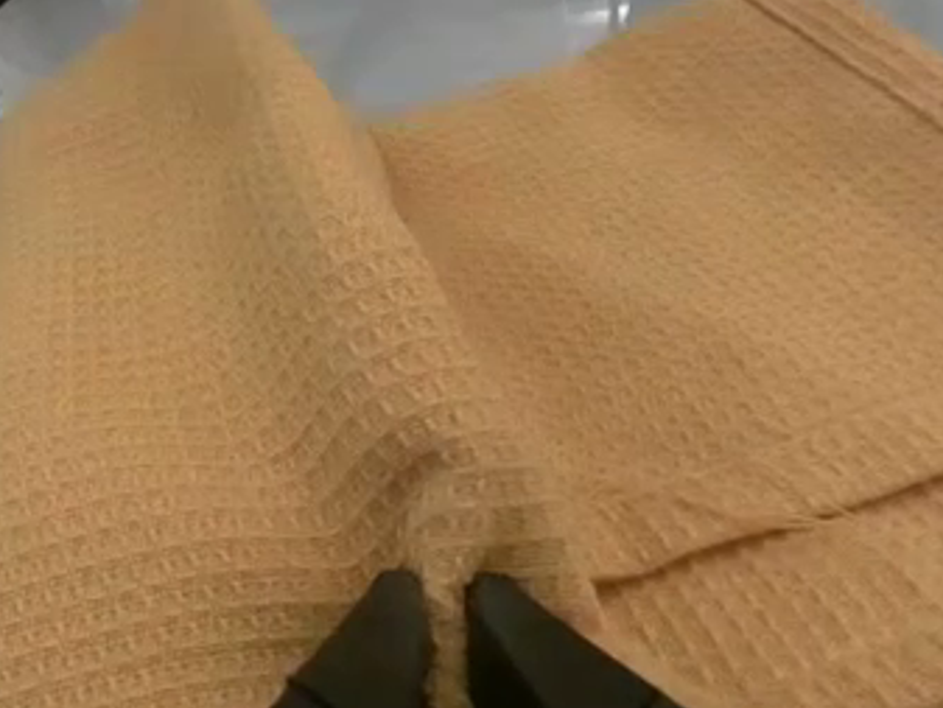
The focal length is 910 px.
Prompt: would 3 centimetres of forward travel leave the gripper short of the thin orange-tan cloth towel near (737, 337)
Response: yes

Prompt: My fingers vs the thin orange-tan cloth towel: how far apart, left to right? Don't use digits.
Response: five centimetres right

